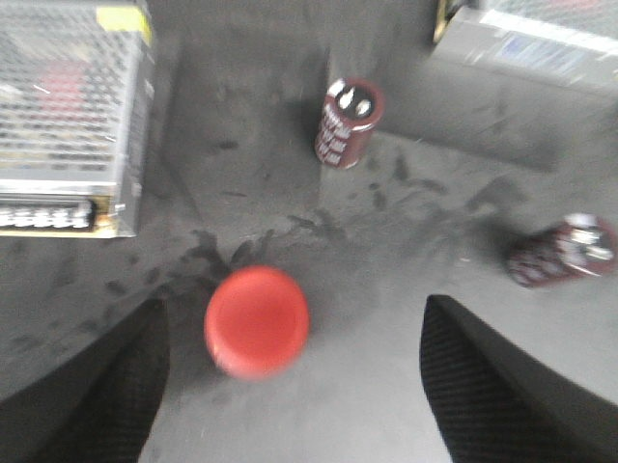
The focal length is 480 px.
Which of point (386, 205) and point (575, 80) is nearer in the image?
point (386, 205)

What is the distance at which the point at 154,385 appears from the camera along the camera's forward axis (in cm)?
10.8

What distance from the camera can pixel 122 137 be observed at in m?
0.240

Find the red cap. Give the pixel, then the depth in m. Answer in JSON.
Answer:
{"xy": [258, 321], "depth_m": 0.181}

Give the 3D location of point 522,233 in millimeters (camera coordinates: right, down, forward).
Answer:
(130, 14, 278)

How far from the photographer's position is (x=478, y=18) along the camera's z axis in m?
0.276

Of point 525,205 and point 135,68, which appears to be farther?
point 525,205

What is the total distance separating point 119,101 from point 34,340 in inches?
5.09

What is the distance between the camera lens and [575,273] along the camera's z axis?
0.226 m

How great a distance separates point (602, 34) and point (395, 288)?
190 mm

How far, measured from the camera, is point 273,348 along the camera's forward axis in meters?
0.180

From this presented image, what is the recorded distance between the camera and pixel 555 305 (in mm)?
266

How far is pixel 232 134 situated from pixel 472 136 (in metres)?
0.147

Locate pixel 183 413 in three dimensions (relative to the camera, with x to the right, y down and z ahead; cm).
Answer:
(-5.7, 10.2, 23.9)

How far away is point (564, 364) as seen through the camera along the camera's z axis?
257 millimetres

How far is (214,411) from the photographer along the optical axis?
0.240m

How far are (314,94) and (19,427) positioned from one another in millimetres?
257

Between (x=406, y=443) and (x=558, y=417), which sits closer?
(x=558, y=417)
